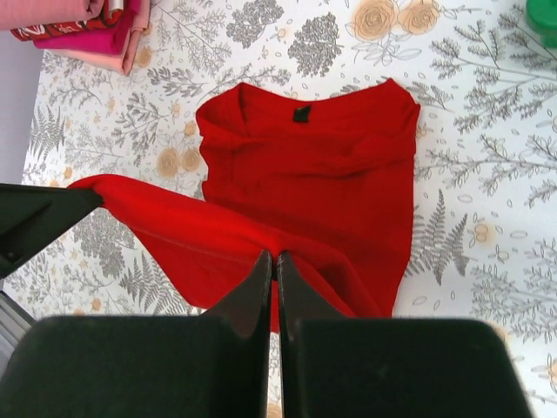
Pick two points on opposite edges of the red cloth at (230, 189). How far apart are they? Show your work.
Physical size ≈ 27.2 cm
Endpoints: (79, 181), (411, 200)
Apparent size = √((411 − 79)² + (200 − 181)²) = 333 px
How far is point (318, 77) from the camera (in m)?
0.339
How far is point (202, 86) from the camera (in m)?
0.415
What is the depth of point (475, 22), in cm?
27.1
